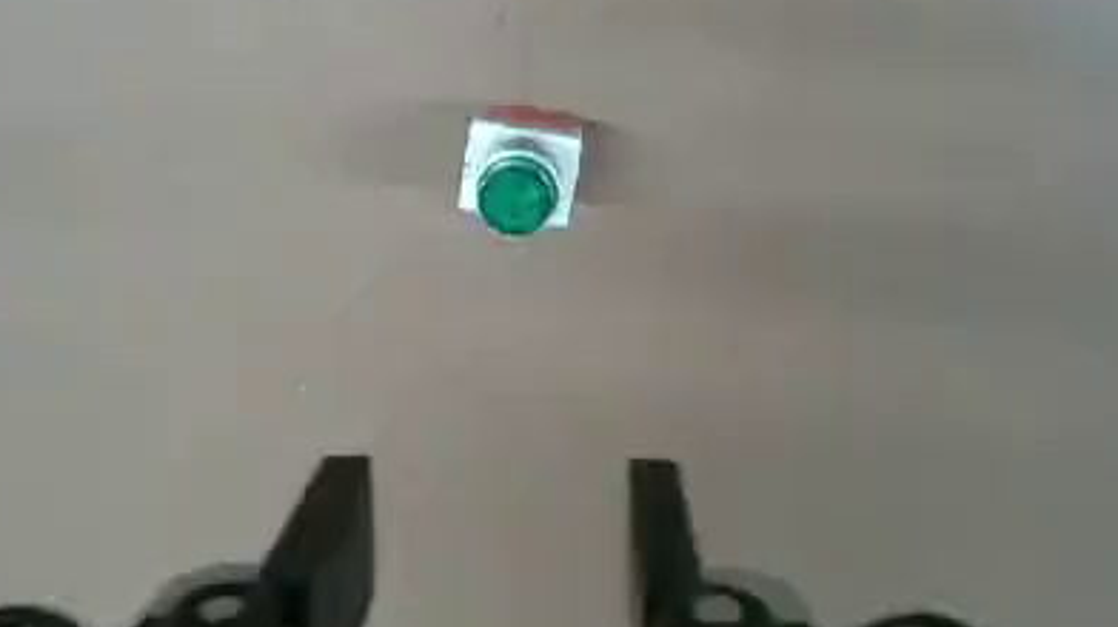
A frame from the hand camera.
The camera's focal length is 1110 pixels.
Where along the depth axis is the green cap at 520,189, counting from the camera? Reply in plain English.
The green cap at 520,189 lies at roughly 33.3 cm from the camera.
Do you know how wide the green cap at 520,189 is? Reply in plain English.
The green cap at 520,189 is approximately 2.4 cm in width.
